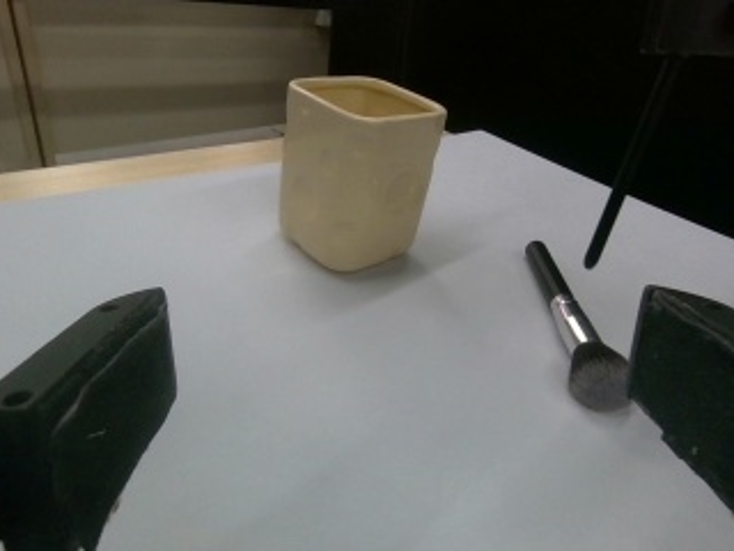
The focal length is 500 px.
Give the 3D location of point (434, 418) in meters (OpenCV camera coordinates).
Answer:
(0.033, 0.071, 0.247)

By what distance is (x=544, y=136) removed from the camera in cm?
95.2

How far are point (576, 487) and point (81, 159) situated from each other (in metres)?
1.54

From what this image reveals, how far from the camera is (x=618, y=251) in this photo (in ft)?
1.44

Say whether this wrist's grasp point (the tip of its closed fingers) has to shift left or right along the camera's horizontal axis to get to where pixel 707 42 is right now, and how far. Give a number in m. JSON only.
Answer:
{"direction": "right", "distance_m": 0.109}

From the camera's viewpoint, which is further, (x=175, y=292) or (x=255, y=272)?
(x=255, y=272)

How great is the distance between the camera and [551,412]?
0.868 feet

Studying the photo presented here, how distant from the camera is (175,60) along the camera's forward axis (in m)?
1.41

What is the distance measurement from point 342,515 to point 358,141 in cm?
18.8

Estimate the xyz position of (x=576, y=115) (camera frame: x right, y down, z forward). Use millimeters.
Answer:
(370, -282, 891)

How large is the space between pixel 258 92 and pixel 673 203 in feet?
4.23

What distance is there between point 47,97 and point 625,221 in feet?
4.55

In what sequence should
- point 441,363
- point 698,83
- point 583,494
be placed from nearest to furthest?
1. point 583,494
2. point 441,363
3. point 698,83

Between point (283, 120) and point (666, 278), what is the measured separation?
1.57 meters

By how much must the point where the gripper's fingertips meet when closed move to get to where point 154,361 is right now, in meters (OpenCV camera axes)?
(-0.042, 0.007, -0.030)

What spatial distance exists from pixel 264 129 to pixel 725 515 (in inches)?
66.84

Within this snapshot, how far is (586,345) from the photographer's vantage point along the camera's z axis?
288mm

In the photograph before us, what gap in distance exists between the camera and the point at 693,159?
0.79 metres

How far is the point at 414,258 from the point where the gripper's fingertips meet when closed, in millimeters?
259

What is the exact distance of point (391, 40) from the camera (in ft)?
4.04

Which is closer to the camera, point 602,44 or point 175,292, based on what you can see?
point 175,292

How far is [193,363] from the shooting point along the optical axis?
9.77 inches

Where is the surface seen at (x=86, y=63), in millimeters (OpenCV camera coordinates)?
(-739, -557, 1272)

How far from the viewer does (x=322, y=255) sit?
1.075 feet

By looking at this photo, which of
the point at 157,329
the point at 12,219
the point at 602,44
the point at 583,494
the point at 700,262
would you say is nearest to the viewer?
the point at 157,329

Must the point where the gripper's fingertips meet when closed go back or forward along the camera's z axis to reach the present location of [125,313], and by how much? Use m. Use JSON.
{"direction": "back", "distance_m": 0.034}

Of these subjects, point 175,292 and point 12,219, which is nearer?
point 175,292
